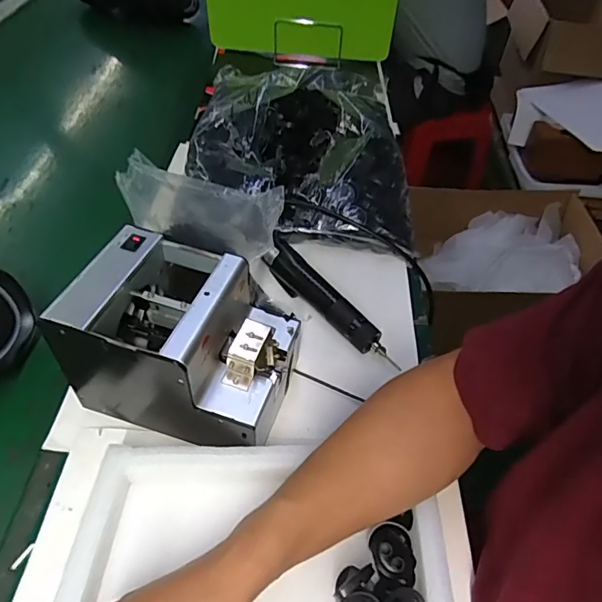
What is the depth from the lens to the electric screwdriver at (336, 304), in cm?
56.1
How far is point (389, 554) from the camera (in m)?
0.365
